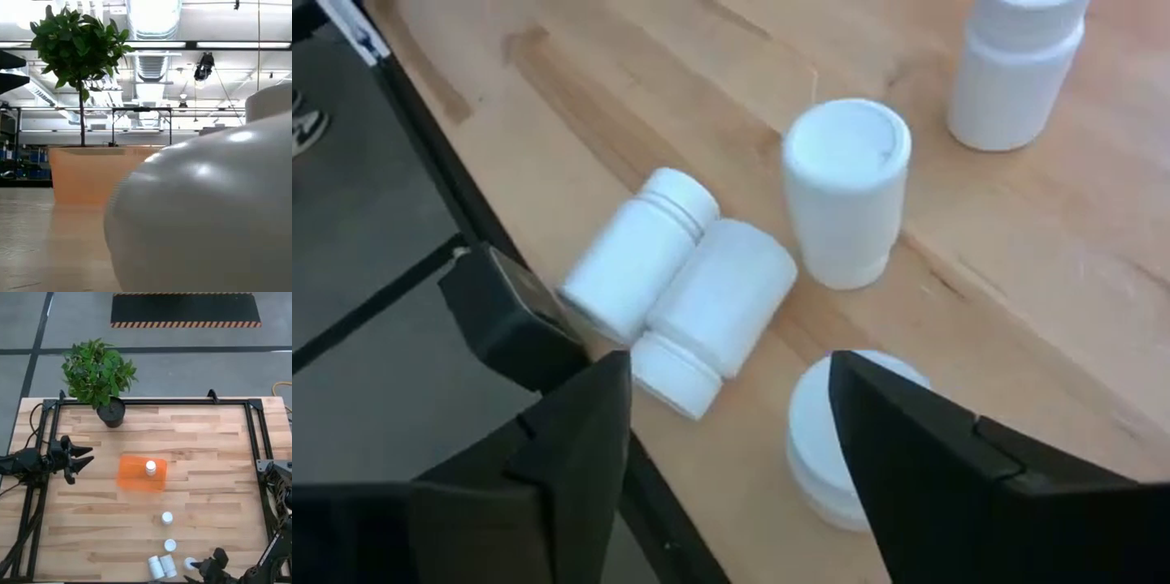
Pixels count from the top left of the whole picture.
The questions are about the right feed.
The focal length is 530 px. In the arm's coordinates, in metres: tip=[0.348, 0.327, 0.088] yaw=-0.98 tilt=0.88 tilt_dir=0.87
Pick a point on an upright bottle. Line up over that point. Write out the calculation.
Upright bottle: pixel (814, 429)
Spot straight below the gripper: (790, 442)
Error right in the picture ~ 0.008 m
Error up in the picture ~ 0.003 m
Picture right, in the arm's axes = (cos(yaw), sin(yaw)) = (cos(-0.98), sin(-0.98)) = (0.557, -0.830)
Picture up, in the arm's axes = (-sin(yaw), cos(yaw)) = (0.830, 0.557)
Move = error right * picture right + error up * picture up = 0.008 * (0.557, -0.830) + 0.003 * (0.830, 0.557) = (0.007, -0.005) m
New position = tip + move = (0.348, 0.327) + (0.007, -0.005) = (0.355, 0.322) m
Distance to move = sqrt(0.007**2 + (-0.005)**2) = 0.009 m
Lined up before moving (within 0.02 m)? 0.009 < 0.02, so yes
